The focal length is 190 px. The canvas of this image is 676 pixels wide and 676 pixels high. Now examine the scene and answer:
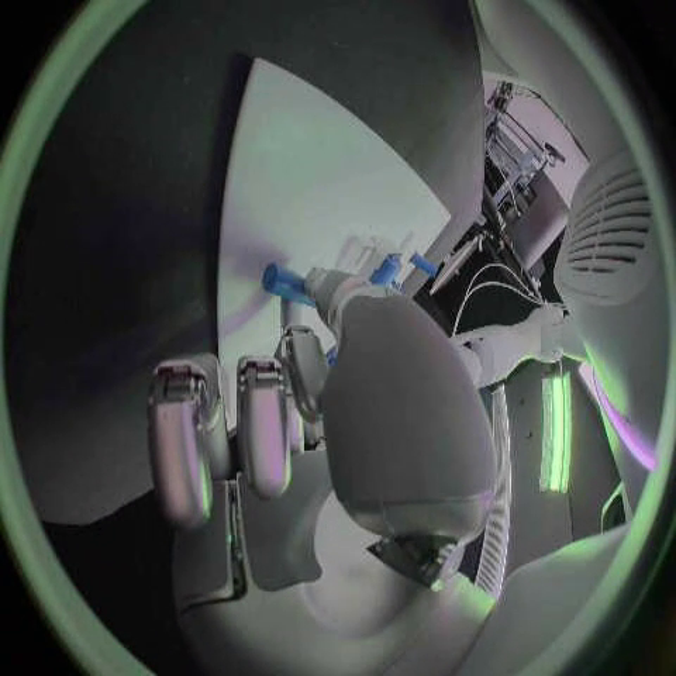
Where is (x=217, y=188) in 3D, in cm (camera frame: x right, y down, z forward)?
(-5.0, -5.1, 6.3)

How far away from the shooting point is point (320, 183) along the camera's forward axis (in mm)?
96

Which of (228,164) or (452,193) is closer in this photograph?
(228,164)

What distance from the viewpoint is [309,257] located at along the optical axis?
5.41 inches

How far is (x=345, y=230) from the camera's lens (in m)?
0.14

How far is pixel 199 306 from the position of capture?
0.320ft

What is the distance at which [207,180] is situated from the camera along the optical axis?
2.26 inches

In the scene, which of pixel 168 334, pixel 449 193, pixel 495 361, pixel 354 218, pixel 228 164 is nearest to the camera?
pixel 228 164

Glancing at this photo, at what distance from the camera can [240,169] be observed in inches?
2.43

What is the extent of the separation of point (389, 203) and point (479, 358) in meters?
0.37

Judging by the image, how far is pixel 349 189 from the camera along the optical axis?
11.3 centimetres

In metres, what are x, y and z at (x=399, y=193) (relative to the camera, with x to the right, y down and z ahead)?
(0.059, -0.106, 0.150)

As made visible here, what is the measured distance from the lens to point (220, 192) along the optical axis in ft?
0.21

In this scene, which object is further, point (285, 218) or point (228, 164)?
point (285, 218)

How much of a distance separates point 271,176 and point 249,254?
0.04 meters

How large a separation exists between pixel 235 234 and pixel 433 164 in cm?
19.3

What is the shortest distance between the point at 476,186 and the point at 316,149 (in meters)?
0.42

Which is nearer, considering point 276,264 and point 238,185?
point 238,185

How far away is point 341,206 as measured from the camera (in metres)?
0.12

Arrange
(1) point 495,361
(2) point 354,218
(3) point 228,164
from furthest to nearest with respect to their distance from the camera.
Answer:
1. (1) point 495,361
2. (2) point 354,218
3. (3) point 228,164

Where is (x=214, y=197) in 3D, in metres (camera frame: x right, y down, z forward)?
(-0.053, -0.049, 0.065)

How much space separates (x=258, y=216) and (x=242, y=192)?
0.61 inches

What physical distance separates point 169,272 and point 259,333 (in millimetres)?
97
